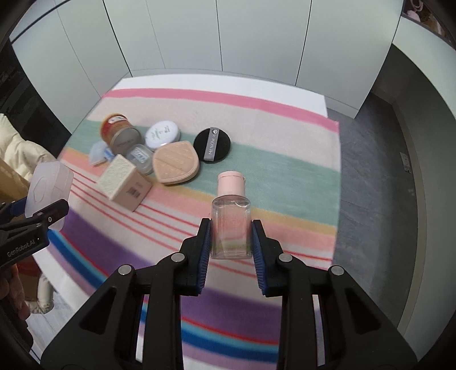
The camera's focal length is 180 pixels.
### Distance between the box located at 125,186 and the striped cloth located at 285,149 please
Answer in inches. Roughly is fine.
9

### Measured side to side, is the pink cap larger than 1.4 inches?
No

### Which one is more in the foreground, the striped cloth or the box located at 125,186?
box

